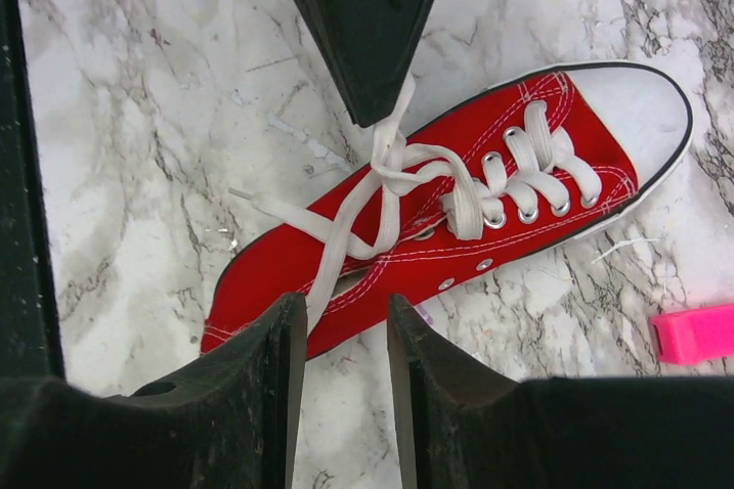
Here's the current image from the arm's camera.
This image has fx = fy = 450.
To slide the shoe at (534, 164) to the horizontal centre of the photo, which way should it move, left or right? Left.
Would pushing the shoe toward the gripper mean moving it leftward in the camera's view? Yes.
